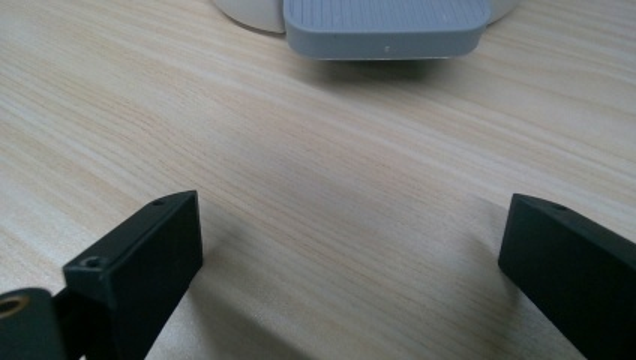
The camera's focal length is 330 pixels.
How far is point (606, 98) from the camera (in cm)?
13.0
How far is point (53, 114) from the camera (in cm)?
12.6
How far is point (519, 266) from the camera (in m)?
0.079
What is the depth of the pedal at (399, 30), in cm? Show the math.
Physical span: about 6.1 cm
Edge pixels: (287, 30), (483, 30)
Apparent span = 483 - 287 = 196 px
Depth = focal length * physical span / apparent span = 330 * 6.1 / 196 = 10.3 cm
